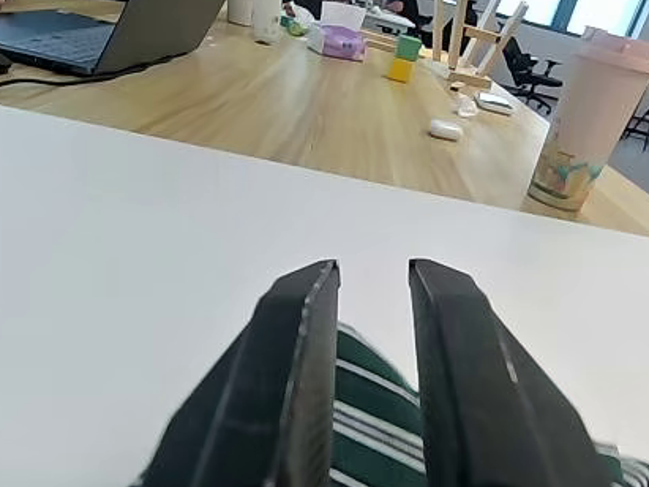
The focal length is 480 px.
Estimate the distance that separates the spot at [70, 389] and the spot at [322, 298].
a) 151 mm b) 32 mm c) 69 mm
a
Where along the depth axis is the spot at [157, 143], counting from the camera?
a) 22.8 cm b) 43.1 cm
b
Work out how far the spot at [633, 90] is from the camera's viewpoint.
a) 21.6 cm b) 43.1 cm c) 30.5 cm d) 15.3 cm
b
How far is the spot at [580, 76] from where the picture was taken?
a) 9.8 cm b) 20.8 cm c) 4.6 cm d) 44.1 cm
d
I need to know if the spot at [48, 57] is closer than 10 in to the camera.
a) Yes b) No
b
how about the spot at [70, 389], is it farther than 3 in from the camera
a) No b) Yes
b
